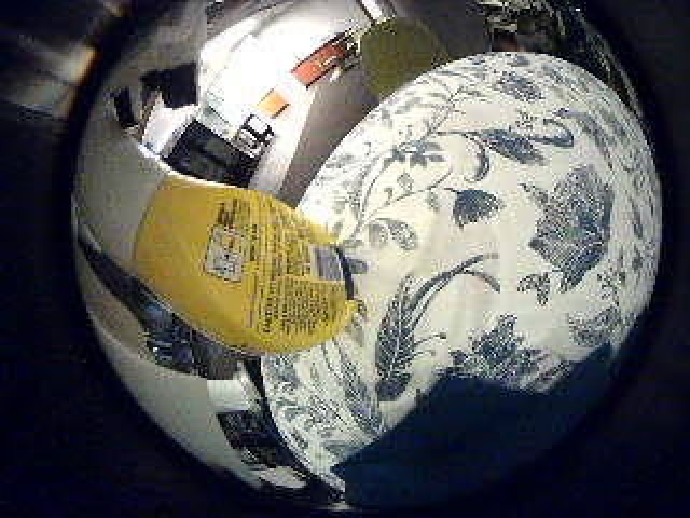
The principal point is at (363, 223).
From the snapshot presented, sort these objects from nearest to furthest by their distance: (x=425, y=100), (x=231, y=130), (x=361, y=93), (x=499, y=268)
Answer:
1. (x=499, y=268)
2. (x=425, y=100)
3. (x=361, y=93)
4. (x=231, y=130)

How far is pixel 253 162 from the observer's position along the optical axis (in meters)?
3.019

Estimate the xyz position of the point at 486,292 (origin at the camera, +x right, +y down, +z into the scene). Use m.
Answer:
(0.078, 0.051, 0.086)

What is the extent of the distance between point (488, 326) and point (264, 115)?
5002 mm

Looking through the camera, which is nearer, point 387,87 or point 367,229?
point 367,229

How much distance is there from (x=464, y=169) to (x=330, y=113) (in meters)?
2.568

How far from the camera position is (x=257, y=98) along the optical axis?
2913mm

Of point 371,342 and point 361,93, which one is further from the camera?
point 361,93

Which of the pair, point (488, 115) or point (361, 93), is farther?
point (361, 93)

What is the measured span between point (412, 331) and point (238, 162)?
156.54 inches

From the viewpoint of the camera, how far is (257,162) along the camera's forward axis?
3115 mm

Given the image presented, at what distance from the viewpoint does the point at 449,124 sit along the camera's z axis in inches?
5.79

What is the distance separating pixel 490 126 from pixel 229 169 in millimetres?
3893

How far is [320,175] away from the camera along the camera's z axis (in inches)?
8.82

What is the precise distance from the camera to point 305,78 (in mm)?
3500

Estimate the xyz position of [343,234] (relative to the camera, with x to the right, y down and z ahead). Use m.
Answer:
(-0.024, 0.018, 0.162)

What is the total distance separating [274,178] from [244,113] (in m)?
2.433

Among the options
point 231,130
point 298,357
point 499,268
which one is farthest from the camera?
point 231,130

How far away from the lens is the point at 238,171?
2.723 m

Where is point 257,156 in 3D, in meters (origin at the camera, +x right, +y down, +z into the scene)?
(-2.520, -1.352, 3.132)

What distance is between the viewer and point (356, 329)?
119 mm

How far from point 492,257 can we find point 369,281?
9.5 centimetres

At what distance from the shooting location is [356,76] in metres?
2.400
